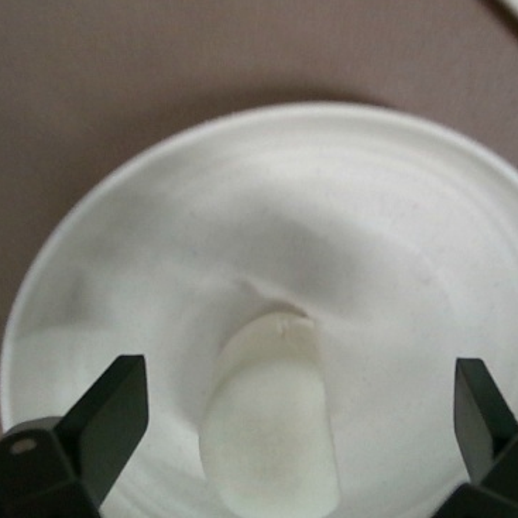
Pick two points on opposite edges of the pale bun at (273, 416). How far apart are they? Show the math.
True size ≈ 3.6 cm
Endpoints: (201, 427), (327, 409)
Apparent size = √((327 − 201)² + (427 − 409)²) = 127 px
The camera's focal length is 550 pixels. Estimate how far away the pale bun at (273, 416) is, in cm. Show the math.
Distance = focal length × true size / apparent size = 550 × 3.6 / 127 = 15.6 cm
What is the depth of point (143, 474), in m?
0.196
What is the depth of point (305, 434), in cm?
15.0
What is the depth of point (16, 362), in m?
0.171
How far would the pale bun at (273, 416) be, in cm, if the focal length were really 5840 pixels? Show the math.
Distance = focal length × true size / apparent size = 5840 × 3.6 / 127 = 165.5 cm
